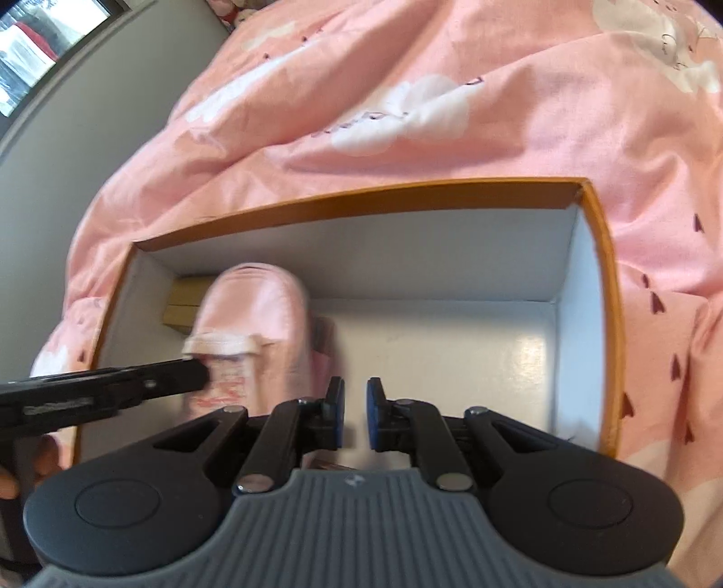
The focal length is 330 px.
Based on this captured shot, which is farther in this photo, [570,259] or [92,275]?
[92,275]

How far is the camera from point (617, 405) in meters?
0.073

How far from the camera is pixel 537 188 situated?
10.7 centimetres

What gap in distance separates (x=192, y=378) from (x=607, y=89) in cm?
33.8

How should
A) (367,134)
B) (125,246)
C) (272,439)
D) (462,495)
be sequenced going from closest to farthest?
1. (462,495)
2. (272,439)
3. (367,134)
4. (125,246)

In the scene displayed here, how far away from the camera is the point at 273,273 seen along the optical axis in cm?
19.6

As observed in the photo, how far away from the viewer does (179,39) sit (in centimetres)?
111.8

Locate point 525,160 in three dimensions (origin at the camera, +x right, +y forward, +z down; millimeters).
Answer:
(129, 216, -109)

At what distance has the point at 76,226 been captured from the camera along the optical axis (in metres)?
0.962

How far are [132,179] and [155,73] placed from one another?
4.371 feet

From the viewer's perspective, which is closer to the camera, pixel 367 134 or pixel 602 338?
pixel 602 338

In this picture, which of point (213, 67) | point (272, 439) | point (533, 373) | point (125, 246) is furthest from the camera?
point (213, 67)

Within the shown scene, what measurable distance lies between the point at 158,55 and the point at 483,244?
5.789 feet

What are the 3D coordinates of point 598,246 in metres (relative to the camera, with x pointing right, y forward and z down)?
(0.086, 0.096, -0.021)

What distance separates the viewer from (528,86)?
0.189 metres

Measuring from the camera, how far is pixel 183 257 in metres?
0.229

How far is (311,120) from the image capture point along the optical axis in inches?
12.02

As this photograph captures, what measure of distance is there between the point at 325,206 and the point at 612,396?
0.136 metres

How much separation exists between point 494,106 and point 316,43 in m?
0.200

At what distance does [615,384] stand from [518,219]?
0.078m

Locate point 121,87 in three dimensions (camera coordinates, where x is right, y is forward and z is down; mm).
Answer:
(-1004, 966, -939)

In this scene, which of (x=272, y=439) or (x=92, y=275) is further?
(x=92, y=275)

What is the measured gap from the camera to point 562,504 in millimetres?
43
